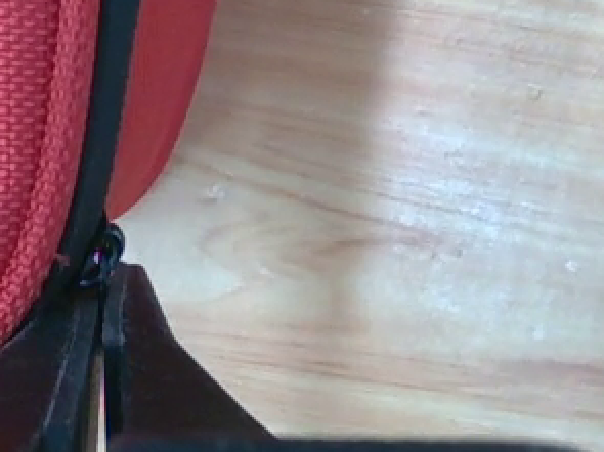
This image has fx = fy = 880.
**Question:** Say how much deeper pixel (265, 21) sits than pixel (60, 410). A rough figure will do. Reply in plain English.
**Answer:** The camera's distance to pixel (265, 21) is greater than its distance to pixel (60, 410) by 11 cm.

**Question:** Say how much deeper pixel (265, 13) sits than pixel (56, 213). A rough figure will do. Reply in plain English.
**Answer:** The camera's distance to pixel (265, 13) is greater than its distance to pixel (56, 213) by 8 cm.

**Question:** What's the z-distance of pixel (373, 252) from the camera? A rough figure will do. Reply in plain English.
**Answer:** Measured from the camera, pixel (373, 252) is 20 cm away.

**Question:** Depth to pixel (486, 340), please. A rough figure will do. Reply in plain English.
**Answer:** Along the camera's viewing axis, pixel (486, 340) is 20 cm out.

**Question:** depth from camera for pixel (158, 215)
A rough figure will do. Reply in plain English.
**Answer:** Pixel (158, 215) is at a depth of 20 cm.

